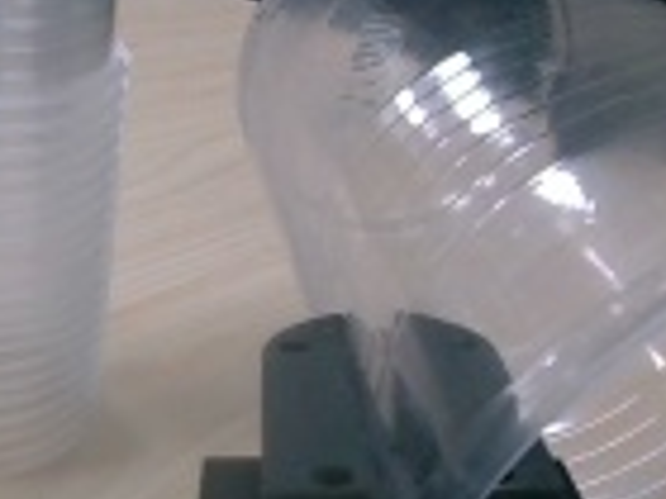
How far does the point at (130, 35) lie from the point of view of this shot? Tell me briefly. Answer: Looks like 56.0 centimetres.
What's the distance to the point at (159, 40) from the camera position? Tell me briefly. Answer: About 56.2 centimetres from the camera.
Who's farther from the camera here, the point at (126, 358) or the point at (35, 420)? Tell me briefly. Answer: The point at (126, 358).
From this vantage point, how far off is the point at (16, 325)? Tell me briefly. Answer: 22.2 centimetres from the camera.
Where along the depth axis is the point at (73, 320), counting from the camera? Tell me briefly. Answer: Looks like 23.4 centimetres.
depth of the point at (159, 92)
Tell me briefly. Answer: The camera is 48.7 centimetres from the point at (159, 92).
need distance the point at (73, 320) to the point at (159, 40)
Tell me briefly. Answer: Just about 35.4 centimetres.
